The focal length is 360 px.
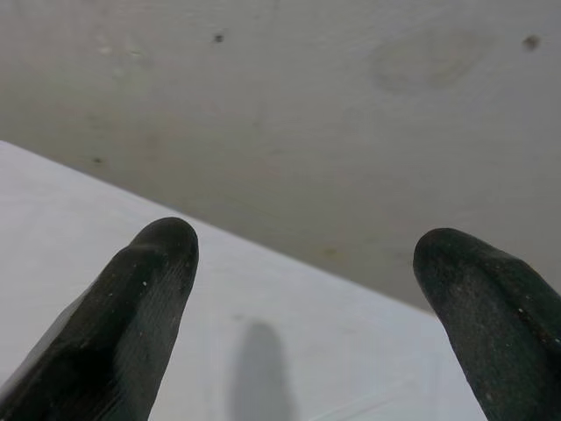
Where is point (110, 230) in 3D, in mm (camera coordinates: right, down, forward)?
(-116, 13, 232)

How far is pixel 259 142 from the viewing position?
0.371 meters

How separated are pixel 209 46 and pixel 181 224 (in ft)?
1.012

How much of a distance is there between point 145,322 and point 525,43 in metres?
0.291

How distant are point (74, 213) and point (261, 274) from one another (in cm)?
13.8

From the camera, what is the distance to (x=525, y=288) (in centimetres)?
6.6

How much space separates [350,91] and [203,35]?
15.9 cm

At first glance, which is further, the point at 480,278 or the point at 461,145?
the point at 461,145

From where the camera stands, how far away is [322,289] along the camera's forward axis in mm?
214

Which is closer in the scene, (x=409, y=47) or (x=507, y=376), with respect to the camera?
(x=507, y=376)

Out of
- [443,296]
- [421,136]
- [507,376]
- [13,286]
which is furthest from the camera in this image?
[421,136]

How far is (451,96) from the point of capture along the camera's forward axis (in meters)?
0.273

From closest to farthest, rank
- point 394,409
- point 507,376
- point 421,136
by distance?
point 507,376 < point 394,409 < point 421,136

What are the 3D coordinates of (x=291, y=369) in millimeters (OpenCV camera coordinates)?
(3, 74, 165)

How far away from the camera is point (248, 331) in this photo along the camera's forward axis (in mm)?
180

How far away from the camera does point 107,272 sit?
0.069 m

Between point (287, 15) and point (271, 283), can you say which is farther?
point (287, 15)

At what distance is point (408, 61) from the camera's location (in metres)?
0.277

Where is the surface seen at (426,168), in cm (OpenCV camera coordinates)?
(12.0, -3.6, 30.4)

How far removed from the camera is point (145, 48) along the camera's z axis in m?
0.386

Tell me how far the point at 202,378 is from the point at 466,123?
0.257m

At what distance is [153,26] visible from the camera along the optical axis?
370 mm
